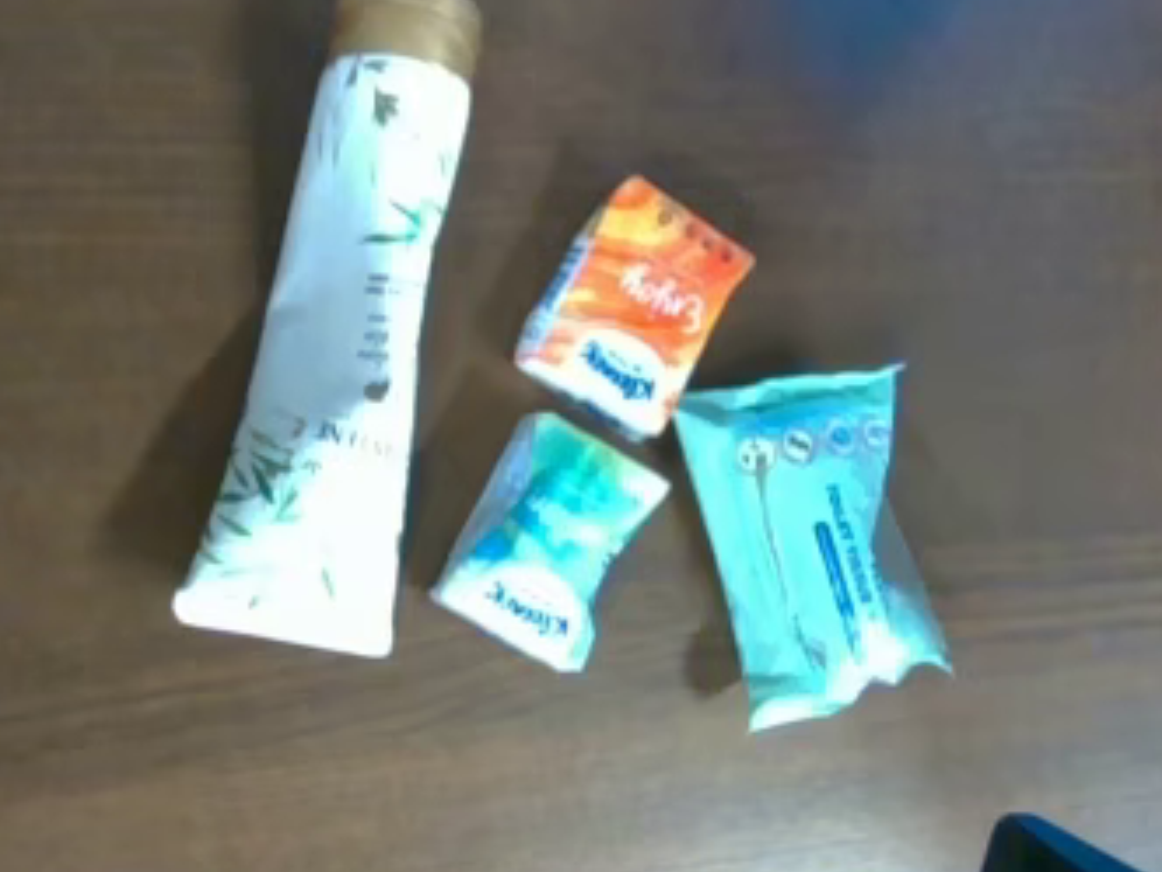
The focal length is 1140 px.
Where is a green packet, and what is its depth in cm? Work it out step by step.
Location: (789, 436)
Edges: (784, 381), (840, 708)
Size in pixels = √((840 - 784)² + (708 - 381)²) = 332 px
True size ≈ 11.5 cm
Distance = focal length · true size / size in pixels = 1140 · 11.5 / 332 = 39.5 cm
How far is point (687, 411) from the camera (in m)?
0.397
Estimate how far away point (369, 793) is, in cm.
38.3
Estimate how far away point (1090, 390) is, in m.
0.452
